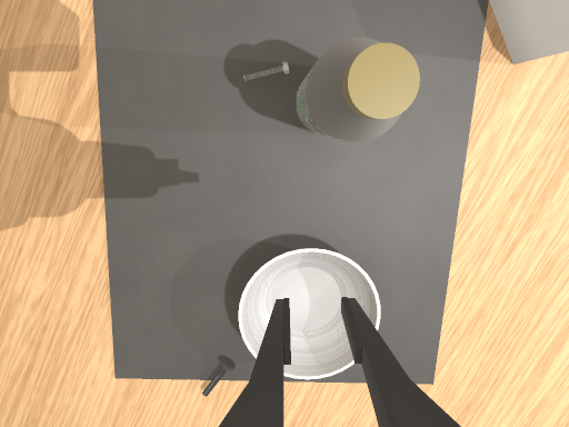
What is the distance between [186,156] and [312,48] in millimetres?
134

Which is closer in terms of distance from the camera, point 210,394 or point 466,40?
point 466,40

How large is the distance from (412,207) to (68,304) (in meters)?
0.32

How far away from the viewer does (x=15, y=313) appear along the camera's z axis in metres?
0.36

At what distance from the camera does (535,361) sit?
38.6 cm

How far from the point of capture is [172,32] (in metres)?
0.31

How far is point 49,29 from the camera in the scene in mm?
307

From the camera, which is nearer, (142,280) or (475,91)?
(475,91)

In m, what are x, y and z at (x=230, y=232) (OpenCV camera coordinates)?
(-0.047, 0.017, 0.345)

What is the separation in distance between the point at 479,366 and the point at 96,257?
1.230 feet

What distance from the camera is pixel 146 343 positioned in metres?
0.37

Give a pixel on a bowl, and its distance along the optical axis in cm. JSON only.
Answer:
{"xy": [309, 308], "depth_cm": 35.9}

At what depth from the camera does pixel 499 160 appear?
0.34 m

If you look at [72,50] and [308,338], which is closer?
[72,50]

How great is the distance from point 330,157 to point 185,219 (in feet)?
0.45

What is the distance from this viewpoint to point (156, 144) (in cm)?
32.6

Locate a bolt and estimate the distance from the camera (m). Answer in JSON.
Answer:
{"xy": [269, 71], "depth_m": 0.311}

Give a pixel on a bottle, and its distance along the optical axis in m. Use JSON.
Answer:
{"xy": [365, 89], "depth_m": 0.163}

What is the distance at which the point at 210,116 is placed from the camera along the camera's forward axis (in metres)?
0.32

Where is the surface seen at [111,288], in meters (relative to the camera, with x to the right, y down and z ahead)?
(-0.155, 0.067, 0.353)
